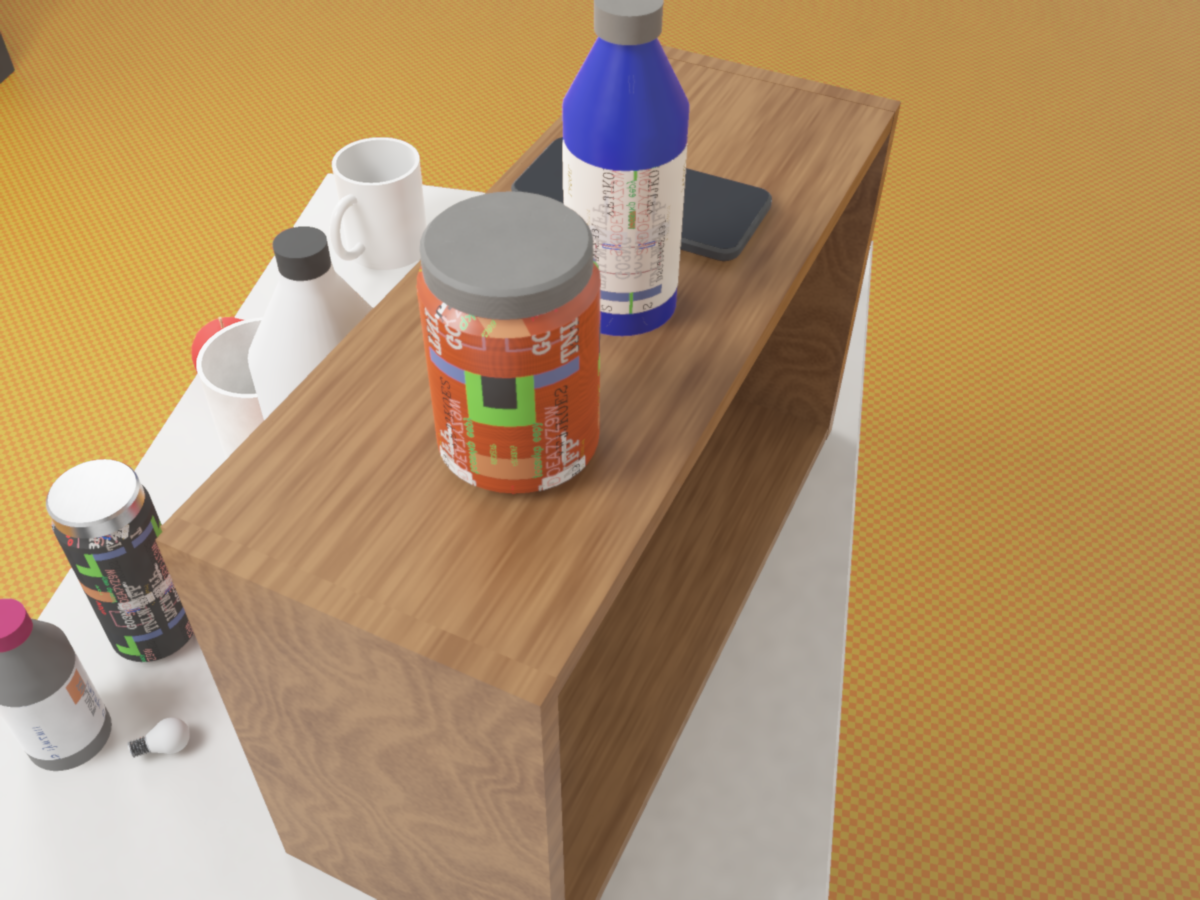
The longest measurement of the mug located at (378,208) is around 125mm.
To grasp the mug located at (378,208), the gripper must open about 85mm.
The segment joining the bulb located at (162,738) and the jar located at (119,558) has a length of 122mm.
